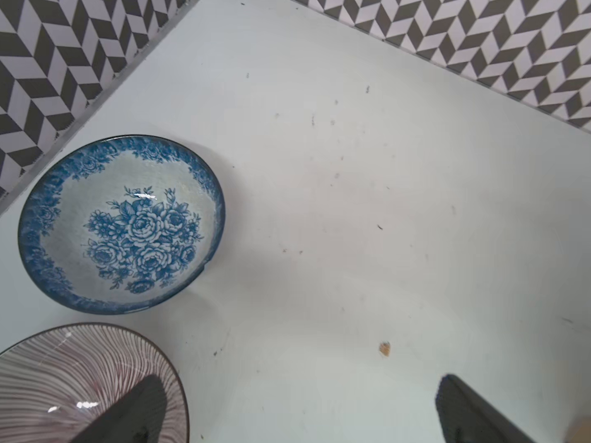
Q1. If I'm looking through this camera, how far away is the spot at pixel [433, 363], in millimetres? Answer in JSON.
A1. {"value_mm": 240}

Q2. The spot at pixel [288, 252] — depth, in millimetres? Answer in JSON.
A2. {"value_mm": 256}

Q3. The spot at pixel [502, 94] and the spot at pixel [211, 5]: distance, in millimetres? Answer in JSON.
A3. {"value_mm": 450}

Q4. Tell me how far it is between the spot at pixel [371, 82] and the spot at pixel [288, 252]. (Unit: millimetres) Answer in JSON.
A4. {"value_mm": 270}

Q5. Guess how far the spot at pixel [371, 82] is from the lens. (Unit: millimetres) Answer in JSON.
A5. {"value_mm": 390}

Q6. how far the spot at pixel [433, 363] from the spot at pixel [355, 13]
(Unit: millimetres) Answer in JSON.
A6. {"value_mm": 441}

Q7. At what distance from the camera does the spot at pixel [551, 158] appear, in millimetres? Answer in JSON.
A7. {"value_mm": 398}

